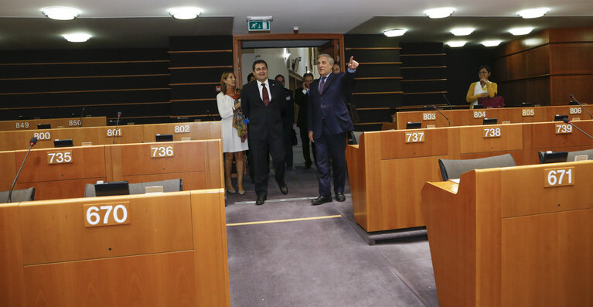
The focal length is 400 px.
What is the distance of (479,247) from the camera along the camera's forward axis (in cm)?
144

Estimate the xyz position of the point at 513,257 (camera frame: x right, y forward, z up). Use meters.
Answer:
(0.80, 1.47, -0.38)

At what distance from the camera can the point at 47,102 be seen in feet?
27.5

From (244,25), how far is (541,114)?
14.9ft

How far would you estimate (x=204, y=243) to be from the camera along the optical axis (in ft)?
3.90

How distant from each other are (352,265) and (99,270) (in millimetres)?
1635

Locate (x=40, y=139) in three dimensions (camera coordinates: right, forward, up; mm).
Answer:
(-2546, 3971, 138)

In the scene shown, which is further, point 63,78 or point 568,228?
point 63,78

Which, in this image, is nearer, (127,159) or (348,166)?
(127,159)

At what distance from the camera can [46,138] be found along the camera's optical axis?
3965mm

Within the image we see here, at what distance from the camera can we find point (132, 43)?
803cm

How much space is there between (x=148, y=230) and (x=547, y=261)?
1.42 meters

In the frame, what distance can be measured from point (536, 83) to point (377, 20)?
431cm

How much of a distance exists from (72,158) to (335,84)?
2.23 metres

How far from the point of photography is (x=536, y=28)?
25.7ft

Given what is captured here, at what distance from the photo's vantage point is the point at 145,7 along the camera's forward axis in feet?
17.2

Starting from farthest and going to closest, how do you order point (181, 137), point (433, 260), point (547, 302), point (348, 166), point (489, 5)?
point (489, 5)
point (181, 137)
point (348, 166)
point (433, 260)
point (547, 302)

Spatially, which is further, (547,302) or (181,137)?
(181,137)

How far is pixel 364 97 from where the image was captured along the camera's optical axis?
7.65 metres

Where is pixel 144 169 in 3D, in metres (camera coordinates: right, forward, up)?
(-1.00, 2.63, -0.11)

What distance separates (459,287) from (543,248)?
1.12 ft

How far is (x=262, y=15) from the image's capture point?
5.88 meters

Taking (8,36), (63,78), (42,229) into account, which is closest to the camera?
(42,229)
